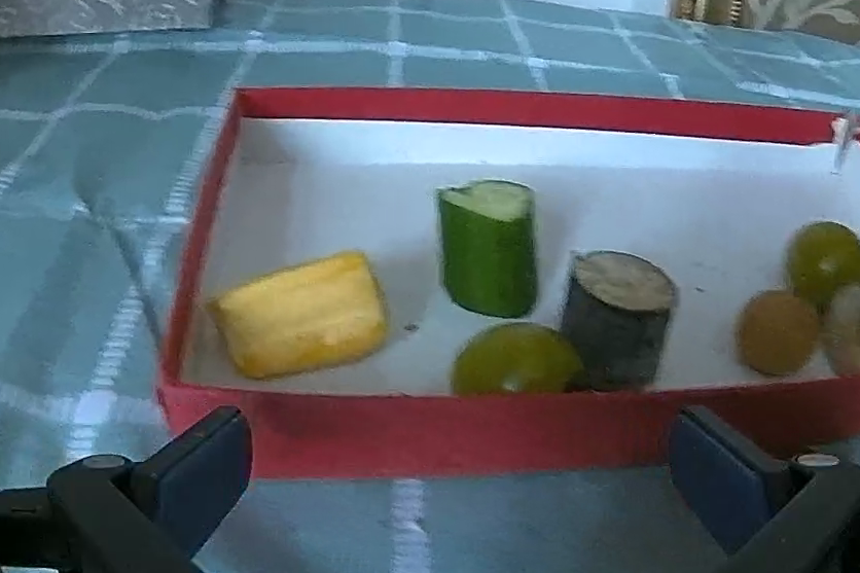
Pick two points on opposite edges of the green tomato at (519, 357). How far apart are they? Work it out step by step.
Actual span ≈ 3.3 cm
Endpoints: (455, 360), (578, 355)
Span in the image = √((578 − 455)² + (360 − 355)²) = 123 px
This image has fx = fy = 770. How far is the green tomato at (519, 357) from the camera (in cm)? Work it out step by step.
Distance from the camera = focal length × actual span ÷ span in the image = 770 × 3.3 ÷ 123 = 20.7 cm
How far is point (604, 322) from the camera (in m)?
0.22
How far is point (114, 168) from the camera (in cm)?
31.7
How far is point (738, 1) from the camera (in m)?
0.73
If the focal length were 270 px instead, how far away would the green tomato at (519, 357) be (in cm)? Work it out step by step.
Distance from the camera = focal length × actual span ÷ span in the image = 270 × 3.3 ÷ 123 = 7.2 cm
